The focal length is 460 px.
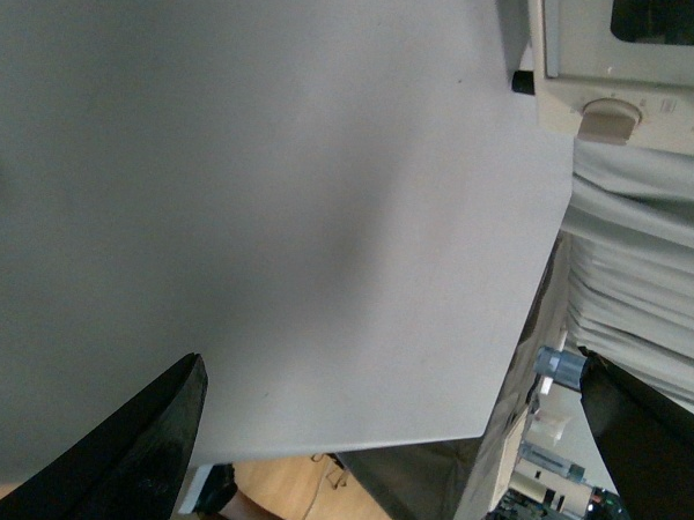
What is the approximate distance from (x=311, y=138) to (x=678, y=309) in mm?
1219

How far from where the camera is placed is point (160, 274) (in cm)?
13.2

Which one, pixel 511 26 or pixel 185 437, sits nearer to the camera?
pixel 185 437

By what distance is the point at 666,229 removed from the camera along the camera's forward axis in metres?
0.78

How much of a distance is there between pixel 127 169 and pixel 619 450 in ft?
0.41

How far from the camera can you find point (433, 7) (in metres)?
0.22

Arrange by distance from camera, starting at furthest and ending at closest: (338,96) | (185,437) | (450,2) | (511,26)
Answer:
1. (511,26)
2. (450,2)
3. (338,96)
4. (185,437)

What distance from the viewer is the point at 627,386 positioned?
0.285 ft

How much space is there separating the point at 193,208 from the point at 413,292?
195mm

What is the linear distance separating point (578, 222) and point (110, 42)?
3.062ft

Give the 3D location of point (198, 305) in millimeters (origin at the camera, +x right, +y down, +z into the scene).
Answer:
(-48, 15, 148)

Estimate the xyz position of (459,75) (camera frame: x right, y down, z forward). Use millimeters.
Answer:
(66, -108, 269)

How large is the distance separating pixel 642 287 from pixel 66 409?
1.25 m

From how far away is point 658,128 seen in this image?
0.30m

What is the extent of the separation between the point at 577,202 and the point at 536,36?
2.127 ft

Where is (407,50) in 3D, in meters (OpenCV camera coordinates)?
(0.028, -0.096, 0.211)

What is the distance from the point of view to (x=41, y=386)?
0.11 meters

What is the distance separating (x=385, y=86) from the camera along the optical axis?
0.20 m

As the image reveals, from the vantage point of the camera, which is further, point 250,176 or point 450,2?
point 450,2

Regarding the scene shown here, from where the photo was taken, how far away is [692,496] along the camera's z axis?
0.07m

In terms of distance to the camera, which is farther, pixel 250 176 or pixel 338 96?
pixel 338 96

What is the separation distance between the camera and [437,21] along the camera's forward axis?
228 millimetres

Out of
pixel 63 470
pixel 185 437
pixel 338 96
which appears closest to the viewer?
pixel 63 470
